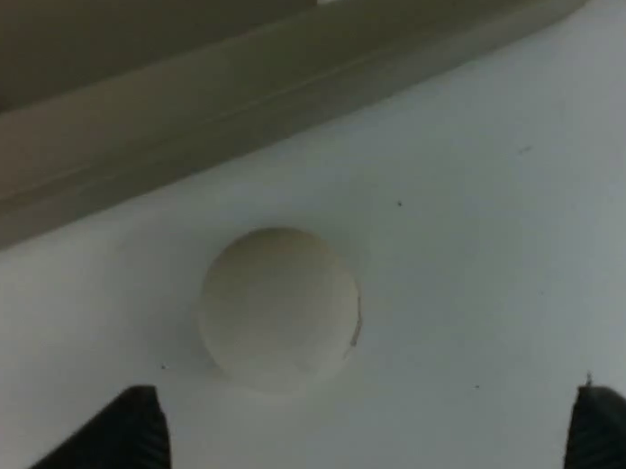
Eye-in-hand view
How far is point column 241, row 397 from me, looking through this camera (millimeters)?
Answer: 210 millimeters
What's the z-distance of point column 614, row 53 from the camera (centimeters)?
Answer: 29.0 centimeters
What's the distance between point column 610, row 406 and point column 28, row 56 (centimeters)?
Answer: 19.5 centimeters
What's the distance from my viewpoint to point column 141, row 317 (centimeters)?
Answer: 21.3 centimeters
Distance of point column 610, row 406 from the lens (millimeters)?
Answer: 105 millimeters
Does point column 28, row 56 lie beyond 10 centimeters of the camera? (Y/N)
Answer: Y
